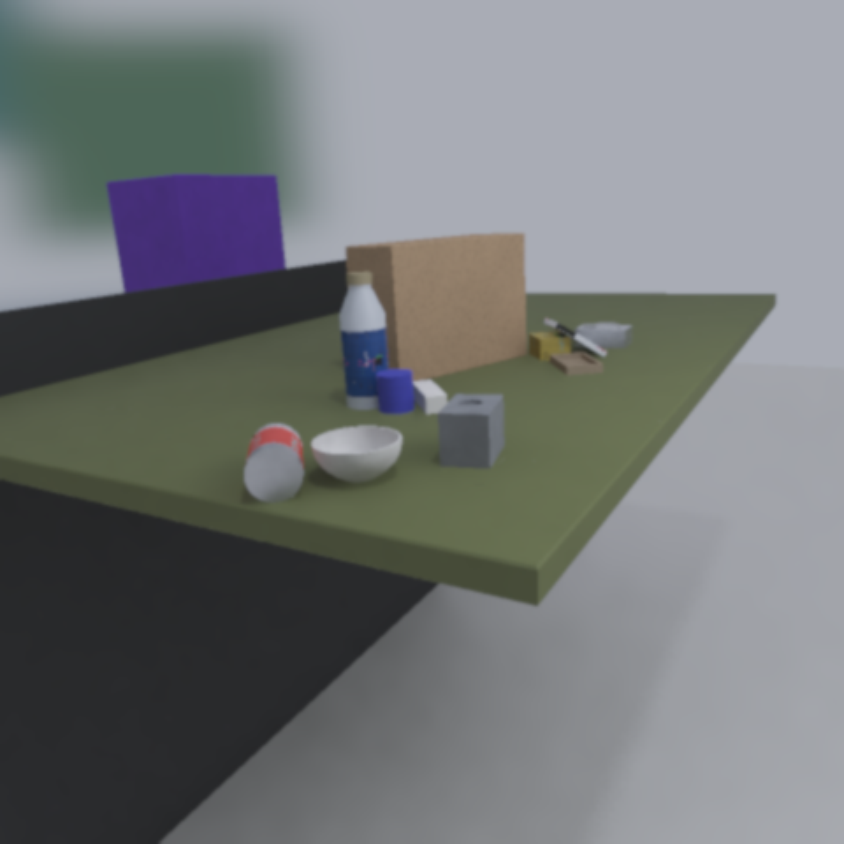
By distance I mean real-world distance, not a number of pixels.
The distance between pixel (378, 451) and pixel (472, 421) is 3.6 inches.
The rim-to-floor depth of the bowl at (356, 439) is 1.2 inches.
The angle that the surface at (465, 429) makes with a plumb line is 0°.
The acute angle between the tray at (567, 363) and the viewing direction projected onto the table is 5°.
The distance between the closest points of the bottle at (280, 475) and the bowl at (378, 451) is 0.4 inches.
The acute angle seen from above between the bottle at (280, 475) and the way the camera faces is 8°.
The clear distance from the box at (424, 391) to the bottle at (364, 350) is 1.1 inches.
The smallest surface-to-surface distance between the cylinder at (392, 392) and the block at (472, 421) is 5.4 inches.
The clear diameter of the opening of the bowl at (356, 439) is 3.0 inches.
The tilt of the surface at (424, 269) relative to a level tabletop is 90°.
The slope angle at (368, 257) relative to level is 90°.
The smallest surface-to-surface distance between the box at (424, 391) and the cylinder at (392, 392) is 0.3 inches.
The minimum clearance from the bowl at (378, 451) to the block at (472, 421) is 1.4 inches.
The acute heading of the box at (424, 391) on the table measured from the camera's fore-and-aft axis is 12°.
